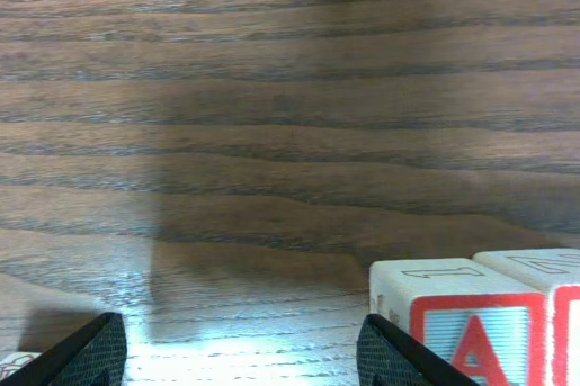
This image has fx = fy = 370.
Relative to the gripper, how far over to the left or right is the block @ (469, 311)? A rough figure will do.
Right by 0.05 meters.
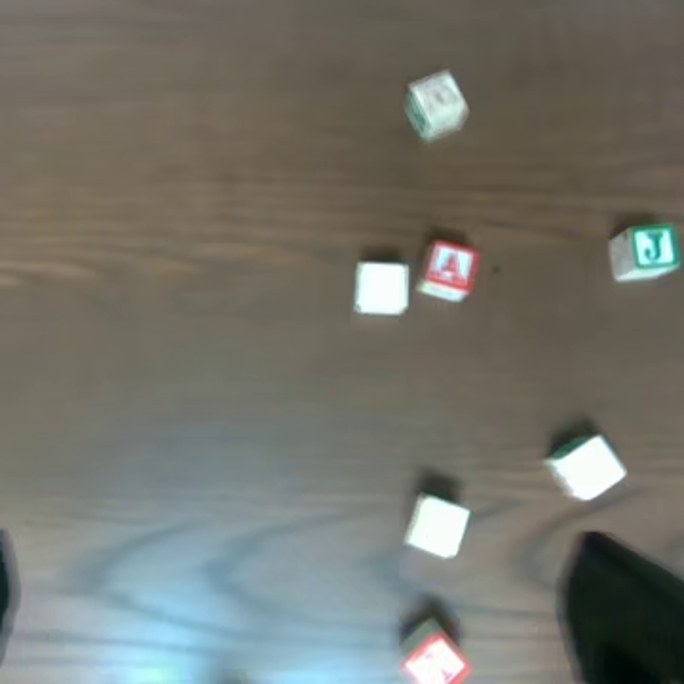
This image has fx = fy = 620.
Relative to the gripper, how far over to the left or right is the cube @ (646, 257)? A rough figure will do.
Right by 0.24 meters.
